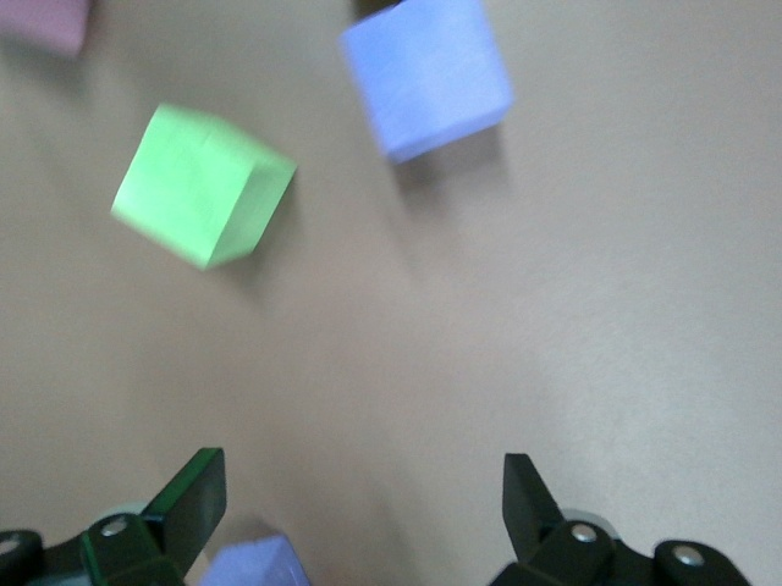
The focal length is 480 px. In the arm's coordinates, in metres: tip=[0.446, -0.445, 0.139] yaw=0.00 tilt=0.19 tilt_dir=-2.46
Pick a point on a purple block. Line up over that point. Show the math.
Purple block: pixel (53, 25)
Spot straight below the gripper: (412, 347)
Gap right in the image ≈ -0.203 m
Gap up in the image ≈ 0.198 m
Image right, in the arm's axes = (cos(yaw), sin(yaw)) = (cos(0.00), sin(0.00)) = (1.000, 0.000)
Image up, in the arm's axes = (-sin(yaw), cos(yaw)) = (0.000, 1.000)
Move = gap right · image right + gap up · image up = -0.203 · (1.000, 0.000) + 0.198 · (0.000, 1.000) = (-0.203, 0.198) m
New position = tip + move = (0.446, -0.445) + (-0.203, 0.198) = (0.243, -0.247) m
Distance to move = √((-0.203)² + 0.198²) = 0.284 m
Already lined up (within 0.02 m)? 0.284 ≥ 0.02, so no
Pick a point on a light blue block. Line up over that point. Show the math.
Light blue block: pixel (424, 61)
Spot straight below the gripper: (412, 347)
Gap right in the image ≈ 0.015 m
Gap up in the image ≈ 0.155 m
Image right, in the arm's axes = (cos(yaw), sin(yaw)) = (cos(0.00), sin(0.00)) = (1.000, 0.000)
Image up, in the arm's axes = (-sin(yaw), cos(yaw)) = (0.000, 1.000)
Move = gap right · image right + gap up · image up = 0.015 · (1.000, 0.000) + 0.155 · (0.000, 1.000) = (0.015, 0.155) m
New position = tip + move = (0.446, -0.445) + (0.015, 0.155) = (0.461, -0.290) m
Distance to move = √(0.015² + 0.155²) = 0.156 m
Already lined up (within 0.02 m)? 0.156 ≥ 0.02, so no
